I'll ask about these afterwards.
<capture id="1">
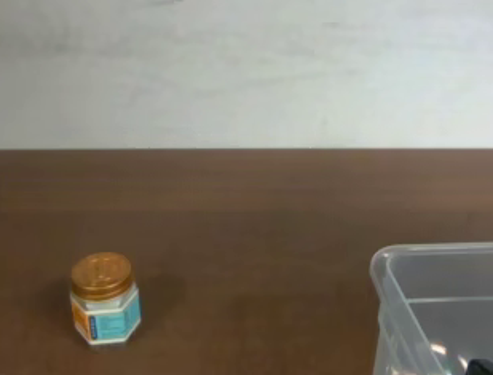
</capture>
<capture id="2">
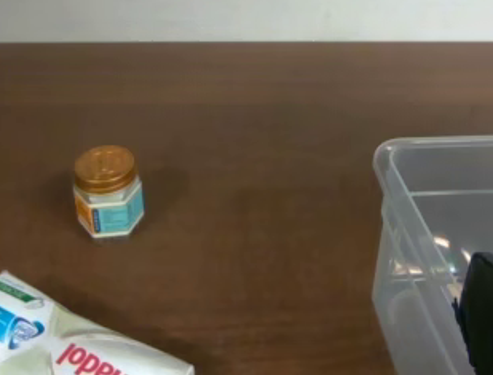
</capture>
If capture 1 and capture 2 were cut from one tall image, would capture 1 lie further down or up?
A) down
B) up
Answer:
B
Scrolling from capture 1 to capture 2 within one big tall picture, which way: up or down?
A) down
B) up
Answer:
A
